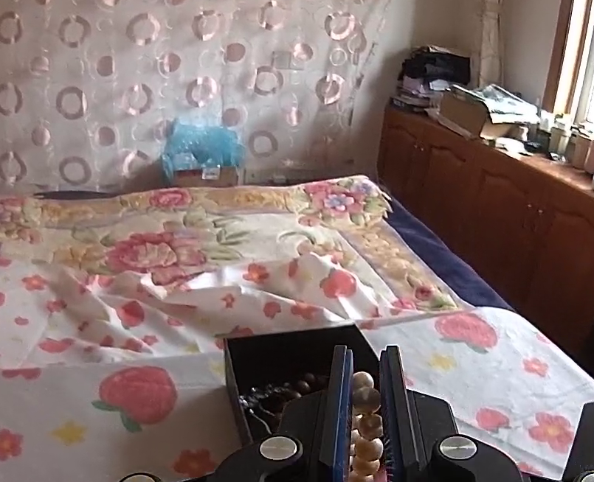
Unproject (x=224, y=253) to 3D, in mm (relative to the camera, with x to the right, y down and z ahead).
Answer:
(-194, 32, 1205)

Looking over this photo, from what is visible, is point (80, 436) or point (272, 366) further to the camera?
point (272, 366)

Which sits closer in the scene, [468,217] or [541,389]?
[541,389]

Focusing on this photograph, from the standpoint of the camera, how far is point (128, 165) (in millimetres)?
2049

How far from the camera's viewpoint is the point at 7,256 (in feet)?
3.31

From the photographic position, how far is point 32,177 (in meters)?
1.88

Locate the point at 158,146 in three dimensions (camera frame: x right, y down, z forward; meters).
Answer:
(-0.672, -0.447, 2.075)

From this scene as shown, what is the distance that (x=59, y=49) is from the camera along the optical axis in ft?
5.52

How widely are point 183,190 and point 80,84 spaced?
851 mm

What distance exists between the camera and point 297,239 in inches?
51.47

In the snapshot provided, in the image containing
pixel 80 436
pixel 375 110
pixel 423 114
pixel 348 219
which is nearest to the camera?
pixel 80 436

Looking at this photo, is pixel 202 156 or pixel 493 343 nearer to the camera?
pixel 493 343

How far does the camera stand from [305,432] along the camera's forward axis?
0.09 metres

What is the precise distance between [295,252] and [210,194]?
421mm

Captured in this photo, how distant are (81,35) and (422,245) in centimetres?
166.9

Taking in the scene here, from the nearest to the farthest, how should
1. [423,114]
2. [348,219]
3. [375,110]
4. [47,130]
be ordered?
[348,219] < [47,130] < [423,114] < [375,110]

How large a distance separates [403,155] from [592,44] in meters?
1.12

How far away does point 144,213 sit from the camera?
1.36 metres

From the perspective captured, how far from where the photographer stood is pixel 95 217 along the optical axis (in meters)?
1.31

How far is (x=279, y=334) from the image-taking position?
1.333ft

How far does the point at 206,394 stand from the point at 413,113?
6.807 ft

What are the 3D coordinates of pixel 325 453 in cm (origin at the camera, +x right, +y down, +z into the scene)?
(0.4, 3.9, 7.8)

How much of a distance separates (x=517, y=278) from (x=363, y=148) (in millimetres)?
1157
